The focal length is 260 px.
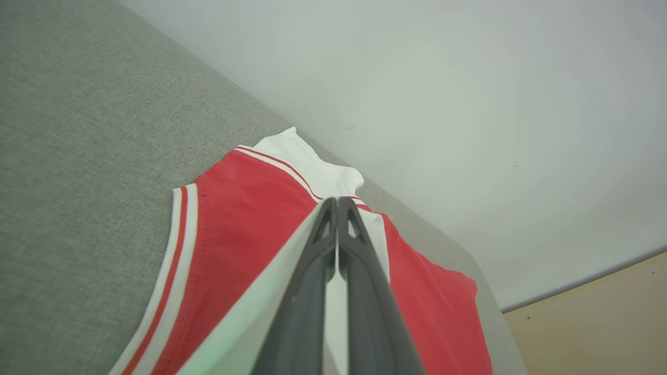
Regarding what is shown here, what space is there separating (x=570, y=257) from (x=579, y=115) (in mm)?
626

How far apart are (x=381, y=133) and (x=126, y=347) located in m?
0.521

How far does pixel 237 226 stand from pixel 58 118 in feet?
0.415

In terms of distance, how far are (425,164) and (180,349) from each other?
0.584 meters

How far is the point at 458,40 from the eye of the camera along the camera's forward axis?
1.408 feet

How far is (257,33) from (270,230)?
0.377m

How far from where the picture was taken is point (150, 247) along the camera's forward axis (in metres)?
0.144

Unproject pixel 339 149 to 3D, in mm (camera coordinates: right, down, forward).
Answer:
(15, -111, 567)

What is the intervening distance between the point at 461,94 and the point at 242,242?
50.5 cm

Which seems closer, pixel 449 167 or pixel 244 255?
pixel 244 255

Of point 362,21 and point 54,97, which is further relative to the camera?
point 362,21

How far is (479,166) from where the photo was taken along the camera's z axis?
0.611 meters

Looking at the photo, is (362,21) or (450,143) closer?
(362,21)

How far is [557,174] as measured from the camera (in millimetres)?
628

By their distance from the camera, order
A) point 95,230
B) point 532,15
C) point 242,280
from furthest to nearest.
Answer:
point 532,15 → point 242,280 → point 95,230

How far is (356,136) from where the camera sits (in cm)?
54.9

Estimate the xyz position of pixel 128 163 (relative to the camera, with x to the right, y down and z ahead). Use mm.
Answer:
(-133, -23, 160)

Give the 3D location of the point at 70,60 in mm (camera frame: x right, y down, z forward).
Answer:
(-190, -100, 169)

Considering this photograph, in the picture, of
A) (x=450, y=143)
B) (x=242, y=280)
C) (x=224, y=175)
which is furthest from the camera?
(x=450, y=143)

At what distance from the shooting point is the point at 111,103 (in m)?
0.175

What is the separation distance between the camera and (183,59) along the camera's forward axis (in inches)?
10.90

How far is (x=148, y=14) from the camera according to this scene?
38.8 cm

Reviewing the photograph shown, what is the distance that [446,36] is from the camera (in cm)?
42.6
